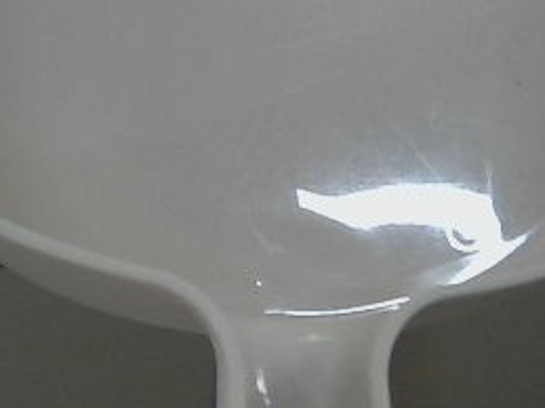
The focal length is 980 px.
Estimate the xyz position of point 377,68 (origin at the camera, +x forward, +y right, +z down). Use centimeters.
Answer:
(25.5, 2.7, -3.5)

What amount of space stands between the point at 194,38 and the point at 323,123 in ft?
0.131

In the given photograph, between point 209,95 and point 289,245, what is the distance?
4.5cm

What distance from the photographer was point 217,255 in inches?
9.07

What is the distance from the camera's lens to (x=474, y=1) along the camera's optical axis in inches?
10.36

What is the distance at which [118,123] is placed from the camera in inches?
9.52

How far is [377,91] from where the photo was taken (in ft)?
0.828

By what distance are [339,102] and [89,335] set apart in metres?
0.201

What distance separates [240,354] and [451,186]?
103 millimetres

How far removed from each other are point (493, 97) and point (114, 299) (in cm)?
12.6

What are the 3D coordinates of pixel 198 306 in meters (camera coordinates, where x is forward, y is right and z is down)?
(0.156, -0.012, 0.016)

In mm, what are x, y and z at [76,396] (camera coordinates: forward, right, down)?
(399, -81, 79)

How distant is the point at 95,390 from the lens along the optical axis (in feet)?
1.311

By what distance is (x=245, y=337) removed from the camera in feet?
0.528

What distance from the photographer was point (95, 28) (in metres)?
0.251

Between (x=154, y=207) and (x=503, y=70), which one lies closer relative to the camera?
(x=154, y=207)

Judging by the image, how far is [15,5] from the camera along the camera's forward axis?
24.8 centimetres

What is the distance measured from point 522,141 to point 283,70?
0.064 m

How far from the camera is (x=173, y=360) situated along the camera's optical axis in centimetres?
40.1
